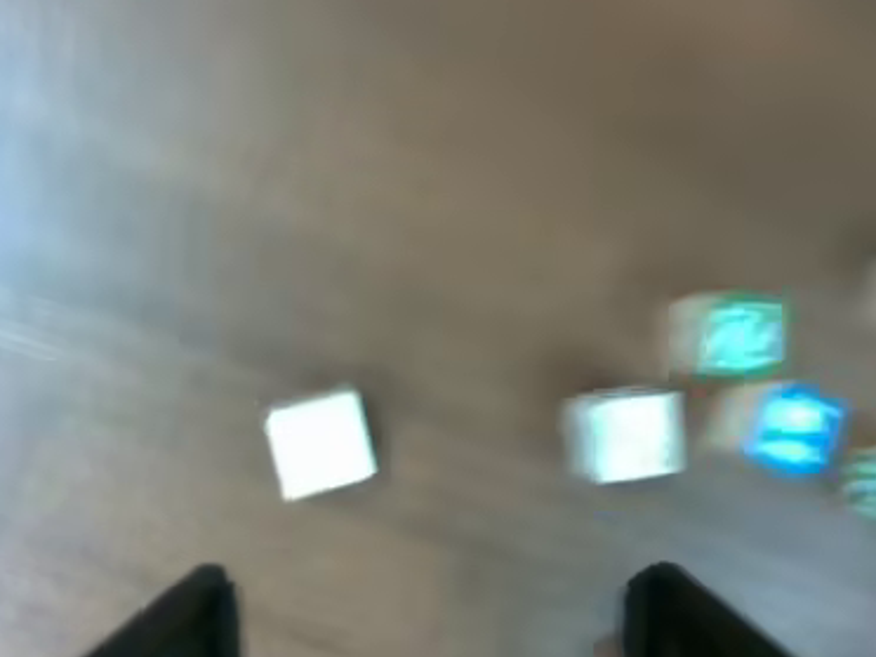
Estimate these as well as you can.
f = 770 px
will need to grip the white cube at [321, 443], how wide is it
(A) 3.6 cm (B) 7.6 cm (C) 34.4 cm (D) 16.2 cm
A
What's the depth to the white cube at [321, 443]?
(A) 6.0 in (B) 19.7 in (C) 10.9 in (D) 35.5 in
C
